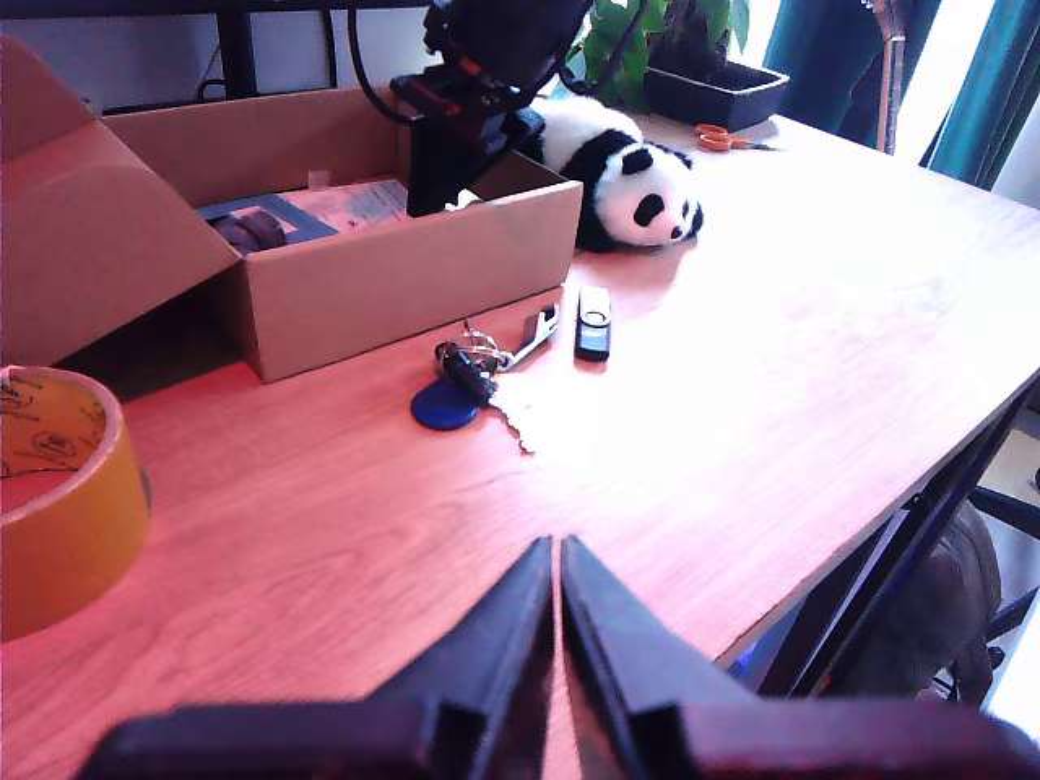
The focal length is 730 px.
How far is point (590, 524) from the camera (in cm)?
31.2
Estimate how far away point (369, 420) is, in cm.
34.8
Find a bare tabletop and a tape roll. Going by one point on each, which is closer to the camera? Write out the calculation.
Bare tabletop: pixel (780, 374), depth ≈ 42.0 cm
Tape roll: pixel (57, 489), depth ≈ 22.9 cm
Depths: 22.9 < 42.0
Closer: tape roll
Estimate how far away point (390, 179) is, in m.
0.572
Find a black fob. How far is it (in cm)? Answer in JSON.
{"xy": [593, 322], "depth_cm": 42.7}
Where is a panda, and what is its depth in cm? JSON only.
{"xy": [626, 181], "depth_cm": 49.8}
